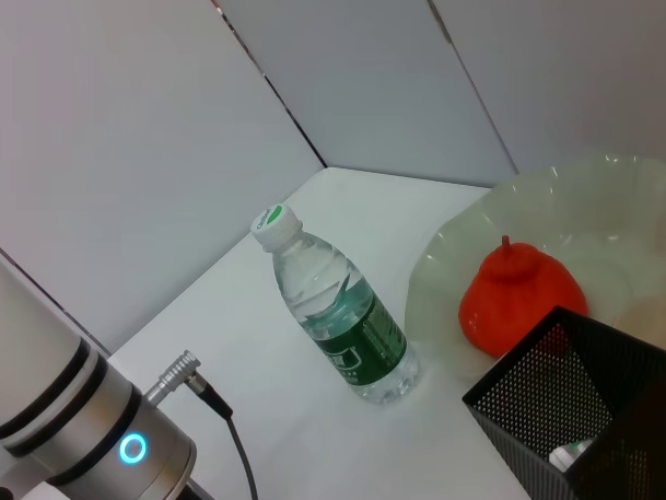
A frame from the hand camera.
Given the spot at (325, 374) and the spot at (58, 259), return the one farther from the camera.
the spot at (58, 259)
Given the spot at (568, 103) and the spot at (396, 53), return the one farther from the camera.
the spot at (396, 53)
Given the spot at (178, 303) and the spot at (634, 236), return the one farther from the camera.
the spot at (178, 303)
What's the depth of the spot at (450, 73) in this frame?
601 mm
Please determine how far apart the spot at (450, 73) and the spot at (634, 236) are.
219 mm
